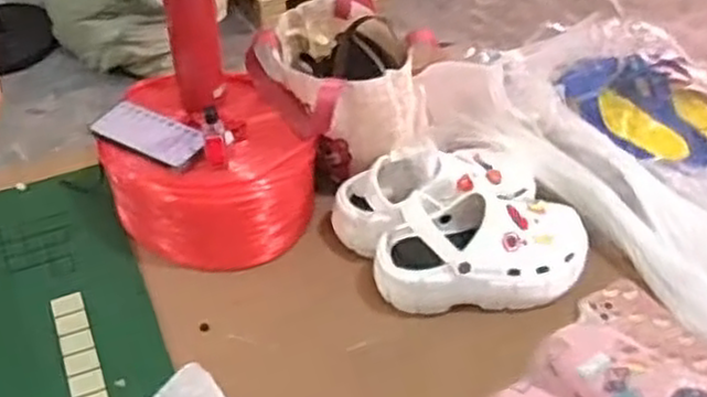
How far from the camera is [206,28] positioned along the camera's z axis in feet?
2.974

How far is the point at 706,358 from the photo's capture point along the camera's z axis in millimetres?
872

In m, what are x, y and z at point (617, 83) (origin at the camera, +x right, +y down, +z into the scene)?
(0.325, -0.144, 1.037)

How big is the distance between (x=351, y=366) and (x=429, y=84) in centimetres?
42.8

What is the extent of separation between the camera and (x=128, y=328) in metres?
0.890

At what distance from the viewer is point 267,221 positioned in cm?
97.0

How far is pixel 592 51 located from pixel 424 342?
1.506ft

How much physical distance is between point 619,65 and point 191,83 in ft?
1.759

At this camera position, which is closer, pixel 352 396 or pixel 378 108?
pixel 352 396

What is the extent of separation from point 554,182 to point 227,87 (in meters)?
0.422

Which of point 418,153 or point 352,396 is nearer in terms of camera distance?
point 352,396

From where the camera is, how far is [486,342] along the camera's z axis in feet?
2.868

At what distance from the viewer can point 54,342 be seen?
2.857 feet

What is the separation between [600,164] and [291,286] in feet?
1.296

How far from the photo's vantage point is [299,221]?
0.994 metres

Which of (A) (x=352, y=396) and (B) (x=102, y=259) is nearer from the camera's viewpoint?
(A) (x=352, y=396)

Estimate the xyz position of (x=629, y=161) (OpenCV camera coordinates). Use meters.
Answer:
(0.320, -0.042, 0.975)

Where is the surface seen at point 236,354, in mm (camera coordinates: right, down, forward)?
(-133, 176, 860)

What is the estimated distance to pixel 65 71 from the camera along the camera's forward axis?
2.231 meters

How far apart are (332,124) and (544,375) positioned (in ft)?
1.215

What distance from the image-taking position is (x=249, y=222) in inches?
37.88
